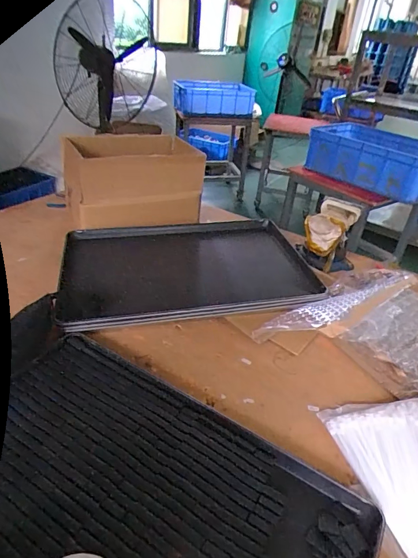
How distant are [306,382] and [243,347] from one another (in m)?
0.139

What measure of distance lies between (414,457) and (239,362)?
324mm

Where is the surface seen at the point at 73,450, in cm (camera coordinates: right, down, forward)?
(-19.4, 24.5, 54.5)

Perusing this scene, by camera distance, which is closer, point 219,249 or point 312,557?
point 312,557

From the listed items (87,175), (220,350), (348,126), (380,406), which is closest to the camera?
(380,406)

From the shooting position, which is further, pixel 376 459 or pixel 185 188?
pixel 185 188

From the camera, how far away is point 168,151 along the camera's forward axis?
1.101 m

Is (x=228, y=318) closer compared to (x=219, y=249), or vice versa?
(x=228, y=318)

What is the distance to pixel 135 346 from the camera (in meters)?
0.757

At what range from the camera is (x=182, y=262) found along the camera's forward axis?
1034 millimetres

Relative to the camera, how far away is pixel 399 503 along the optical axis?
534 mm

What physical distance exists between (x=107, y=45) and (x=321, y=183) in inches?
56.17

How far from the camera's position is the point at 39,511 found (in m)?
0.470

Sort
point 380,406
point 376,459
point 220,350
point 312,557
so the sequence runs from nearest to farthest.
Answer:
point 312,557
point 376,459
point 380,406
point 220,350

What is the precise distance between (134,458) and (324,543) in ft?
0.890

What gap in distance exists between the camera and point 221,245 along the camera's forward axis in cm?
107.8

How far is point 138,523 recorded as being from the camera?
1.567ft

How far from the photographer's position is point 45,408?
59.7 cm

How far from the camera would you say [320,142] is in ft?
6.431

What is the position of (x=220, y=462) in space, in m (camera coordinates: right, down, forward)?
(0.017, 0.267, 0.555)

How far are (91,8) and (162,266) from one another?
1.606 m

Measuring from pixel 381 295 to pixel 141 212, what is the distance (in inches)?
27.52

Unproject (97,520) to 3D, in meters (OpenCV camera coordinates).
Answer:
(-0.138, 0.300, 0.473)
